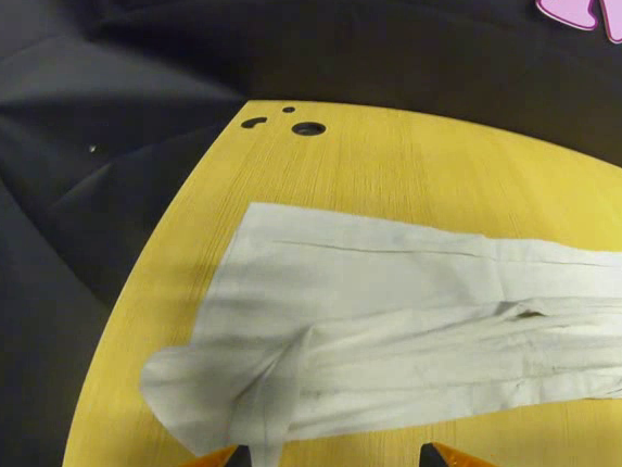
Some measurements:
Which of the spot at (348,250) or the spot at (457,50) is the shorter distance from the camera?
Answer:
the spot at (348,250)
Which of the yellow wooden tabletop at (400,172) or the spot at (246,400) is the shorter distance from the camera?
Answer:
the spot at (246,400)
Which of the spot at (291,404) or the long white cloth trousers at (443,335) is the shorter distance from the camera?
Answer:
the spot at (291,404)
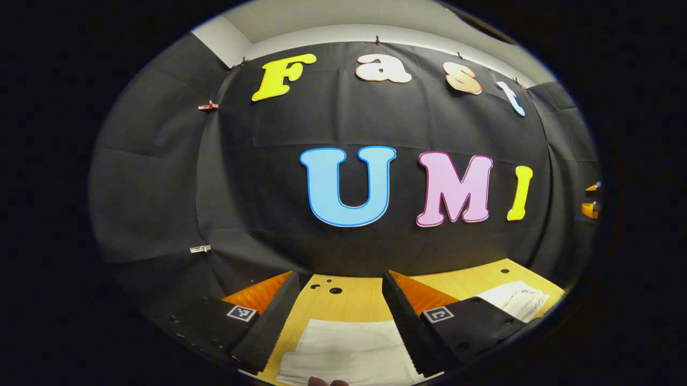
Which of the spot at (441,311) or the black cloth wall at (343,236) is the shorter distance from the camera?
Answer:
the spot at (441,311)
